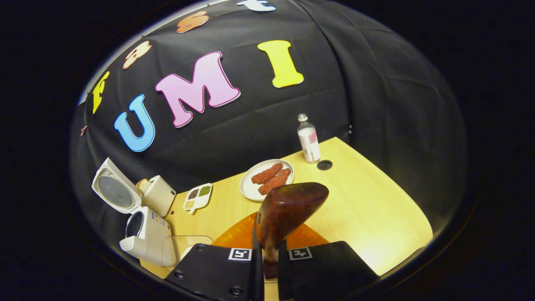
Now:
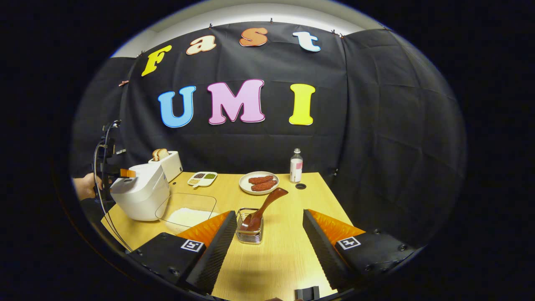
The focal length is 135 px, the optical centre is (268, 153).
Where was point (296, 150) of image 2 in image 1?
[301, 117]
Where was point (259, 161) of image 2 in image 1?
[258, 147]
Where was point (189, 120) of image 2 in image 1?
[154, 133]
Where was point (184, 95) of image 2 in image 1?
[136, 109]
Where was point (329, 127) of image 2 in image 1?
[325, 79]
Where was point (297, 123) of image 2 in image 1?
[285, 85]
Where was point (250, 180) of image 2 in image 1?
[254, 180]
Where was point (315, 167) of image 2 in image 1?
[327, 130]
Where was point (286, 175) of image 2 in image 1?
[298, 155]
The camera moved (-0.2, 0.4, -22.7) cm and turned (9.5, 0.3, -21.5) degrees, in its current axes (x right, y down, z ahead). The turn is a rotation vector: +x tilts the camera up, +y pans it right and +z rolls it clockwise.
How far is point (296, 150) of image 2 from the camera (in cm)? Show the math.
Same point in image 1: (301, 117)
Lens distortion: too large to triangulate
Estimated depth ≈ 63.3 cm
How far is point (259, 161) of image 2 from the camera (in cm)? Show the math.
Same point in image 1: (258, 147)
Lens distortion: small
With the camera's turn undone = (258, 147) rotated by (-9.5, -0.3, 21.5) degrees = (256, 166)
Shift in y = 166 - 161 = 5 px, too small to triangulate
Estimated depth ≈ 89.5 cm
